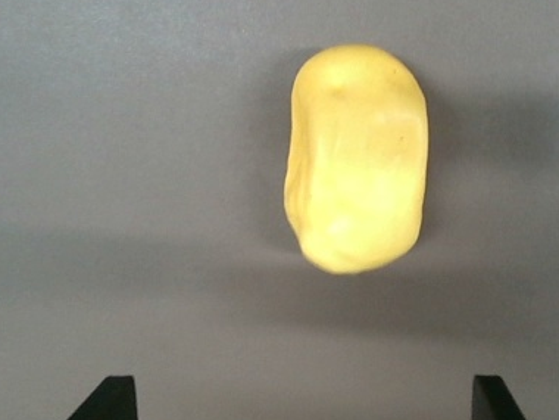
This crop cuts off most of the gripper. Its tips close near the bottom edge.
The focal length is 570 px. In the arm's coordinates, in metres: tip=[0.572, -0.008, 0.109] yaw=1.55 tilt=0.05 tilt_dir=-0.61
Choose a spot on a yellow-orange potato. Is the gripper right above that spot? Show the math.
Yellow-orange potato: pixel (358, 159)
Spot straight below the gripper: (325, 304)
Offset right in the image: about 0.017 m
Offset up in the image: about 0.071 m
Image right, in the arm's axes = (cos(yaw), sin(yaw)) = (cos(1.55), sin(1.55)) = (0.021, 1.000)
Image up, in the arm's axes = (-sin(yaw), cos(yaw)) = (-1.000, 0.021)
Move = offset right * image right + offset up * image up = 0.017 * (0.021, 1.000) + 0.071 * (-1.000, 0.021) = (-0.071, 0.018) m
Target = tip + move = (0.572, -0.008) + (-0.071, 0.018) = (0.501, 0.010) m
Distance to move = sqrt((-0.071)^2 + 0.018^2) = 0.073 m
Lined up (within 0.02 m)? 0.073 >= 0.02, so no
